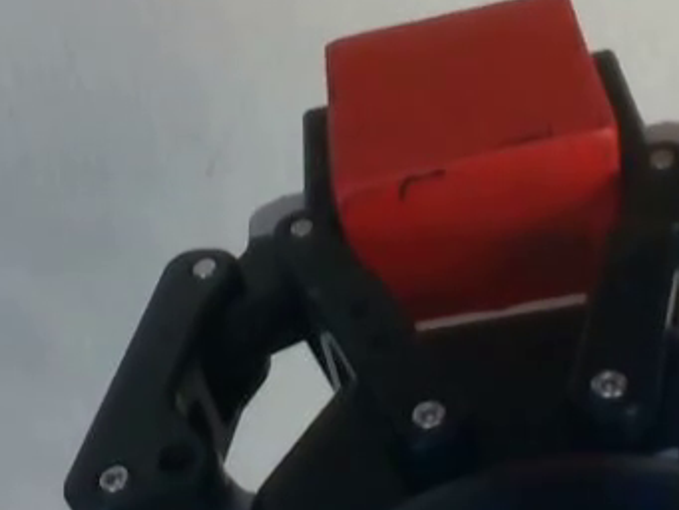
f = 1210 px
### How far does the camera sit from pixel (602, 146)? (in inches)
6.8 in.

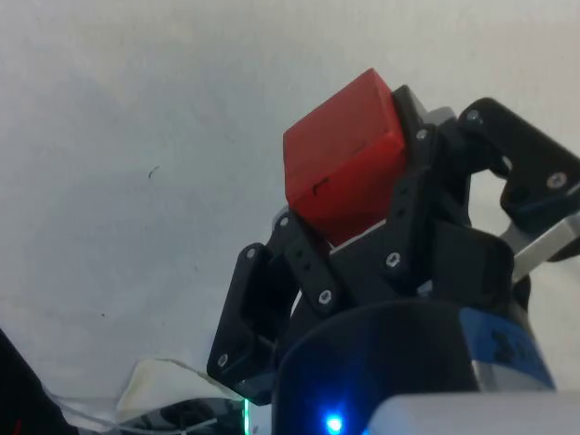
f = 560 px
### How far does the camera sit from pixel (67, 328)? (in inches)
25.6 in.

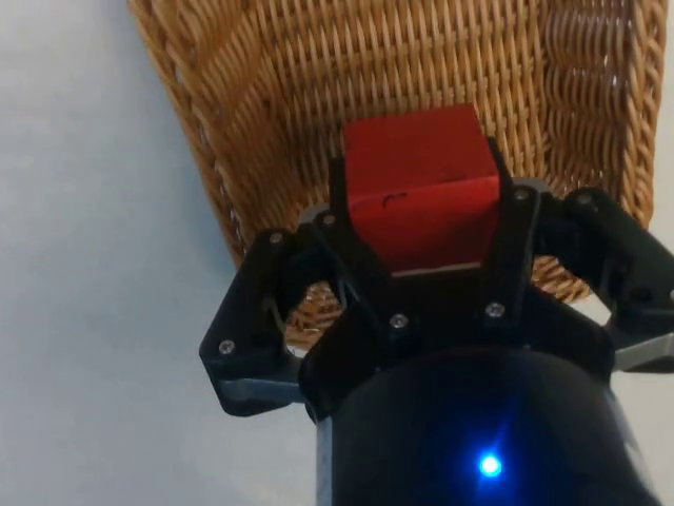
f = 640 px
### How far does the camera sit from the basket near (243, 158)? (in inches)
10.9 in.

